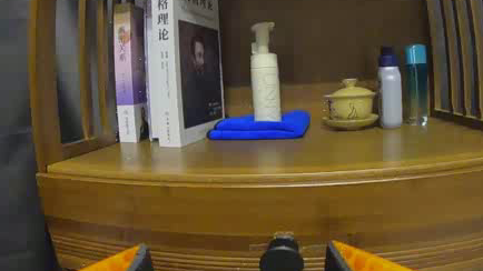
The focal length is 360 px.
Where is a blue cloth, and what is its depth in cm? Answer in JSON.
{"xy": [235, 127], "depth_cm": 51.0}
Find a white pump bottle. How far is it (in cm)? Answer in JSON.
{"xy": [264, 60], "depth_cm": 53.6}
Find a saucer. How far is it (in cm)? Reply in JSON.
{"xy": [368, 121], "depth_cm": 48.9}
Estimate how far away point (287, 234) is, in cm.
27.7
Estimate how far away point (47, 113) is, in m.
0.36
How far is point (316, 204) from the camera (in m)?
0.28
